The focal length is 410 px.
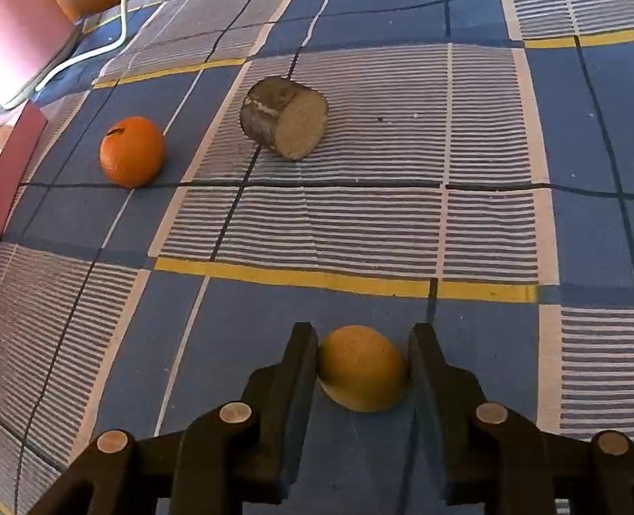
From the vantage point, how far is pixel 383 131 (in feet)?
0.60

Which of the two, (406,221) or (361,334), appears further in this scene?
(406,221)

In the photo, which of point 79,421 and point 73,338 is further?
point 73,338

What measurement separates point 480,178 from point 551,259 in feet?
0.15

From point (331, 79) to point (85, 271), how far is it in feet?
0.56

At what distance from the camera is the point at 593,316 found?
0.11 m

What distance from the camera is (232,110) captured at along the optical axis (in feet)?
0.74

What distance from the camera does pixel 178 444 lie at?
0.253 ft

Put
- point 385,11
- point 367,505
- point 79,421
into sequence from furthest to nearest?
1. point 385,11
2. point 79,421
3. point 367,505

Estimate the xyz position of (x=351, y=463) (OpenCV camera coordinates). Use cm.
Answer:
(0.9, 6.4, 11.5)

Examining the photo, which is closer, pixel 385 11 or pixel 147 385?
pixel 147 385

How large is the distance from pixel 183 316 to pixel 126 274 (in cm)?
4.6

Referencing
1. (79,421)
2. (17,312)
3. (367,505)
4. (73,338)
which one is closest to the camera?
(367,505)

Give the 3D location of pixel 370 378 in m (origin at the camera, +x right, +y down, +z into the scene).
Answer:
(0.014, 0.034, 0.110)

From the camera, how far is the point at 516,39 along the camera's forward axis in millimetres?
188

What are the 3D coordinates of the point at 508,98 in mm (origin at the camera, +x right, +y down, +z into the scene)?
(90, -75, 170)

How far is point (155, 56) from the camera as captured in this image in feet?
0.97

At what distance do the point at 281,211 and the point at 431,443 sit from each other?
12.1cm

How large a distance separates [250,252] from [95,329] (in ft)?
0.28

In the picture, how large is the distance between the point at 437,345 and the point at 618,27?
202 millimetres

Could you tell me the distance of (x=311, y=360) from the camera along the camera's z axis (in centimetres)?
10.6

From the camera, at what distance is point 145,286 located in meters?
0.18

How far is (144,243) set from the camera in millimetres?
191
